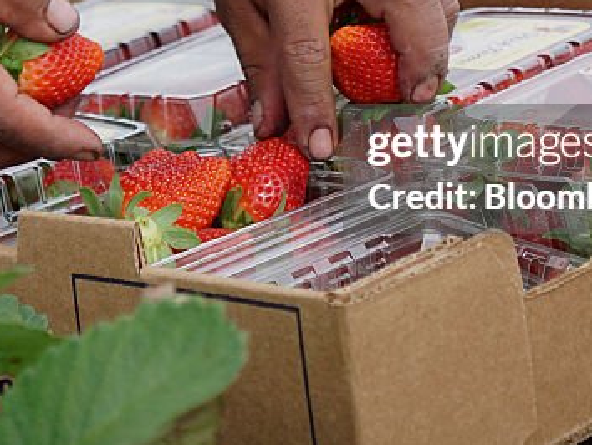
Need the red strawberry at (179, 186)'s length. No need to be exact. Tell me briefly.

4 centimeters or so.

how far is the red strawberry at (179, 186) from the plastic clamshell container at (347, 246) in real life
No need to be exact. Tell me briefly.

Around 8 centimeters, point to point.

